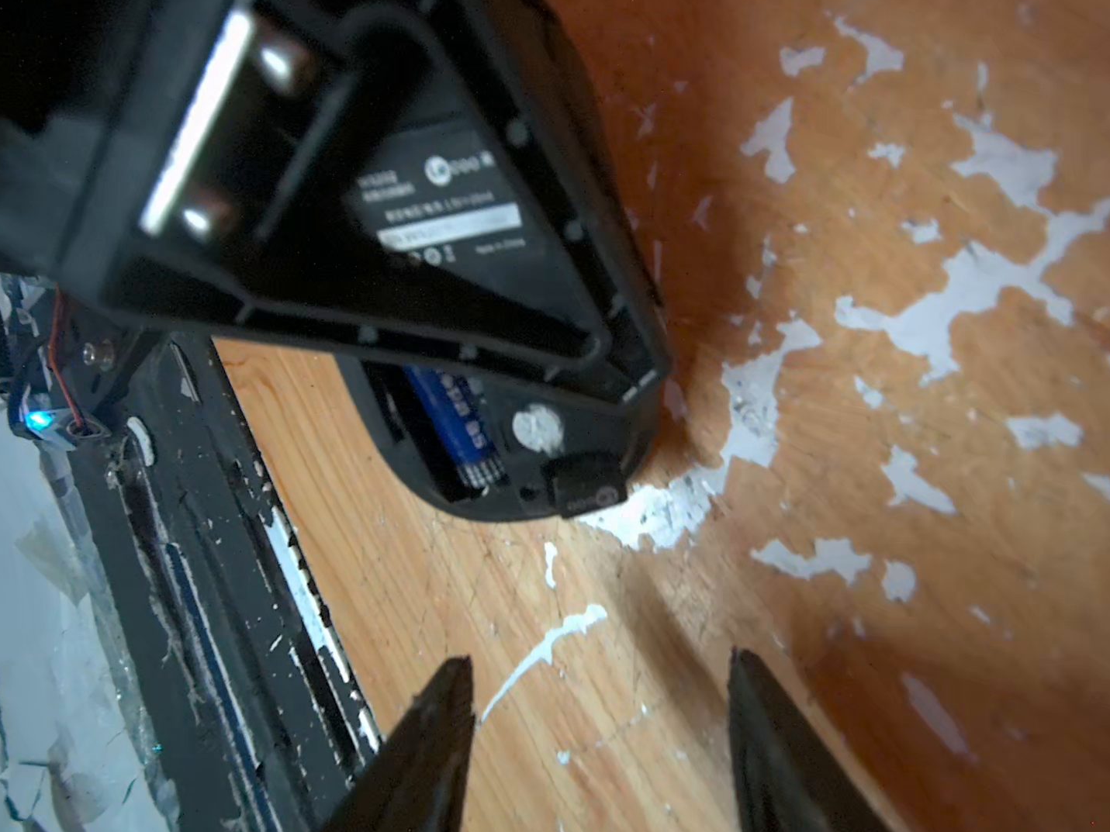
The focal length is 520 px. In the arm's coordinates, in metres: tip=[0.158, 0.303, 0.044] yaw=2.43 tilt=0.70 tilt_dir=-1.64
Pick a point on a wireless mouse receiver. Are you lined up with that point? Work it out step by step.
Wireless mouse receiver: at (585, 488)
Spot straight below the gripper: (664, 629)
Offset right in the image ≈ -0.007 m
Offset up in the image ≈ 0.032 m
Image right, in the arm's axes = (cos(yaw), sin(yaw)) = (cos(2.43), sin(2.43)) = (-0.757, 0.653)
Image up, in the arm's axes = (-sin(yaw), cos(yaw)) = (-0.653, -0.757)
Move = offset right * image right + offset up * image up = -0.007 * (-0.757, 0.653) + 0.032 * (-0.653, -0.757) = (-0.016, -0.029) m
Goal = tip + move = (0.158, 0.303) + (-0.016, -0.029) = (0.142, 0.274) m
Distance to move = sqrt((-0.016)^2 + (-0.029)^2) = 0.033 m
Lined up (within 0.02 m)? 0.033 >= 0.02, so no
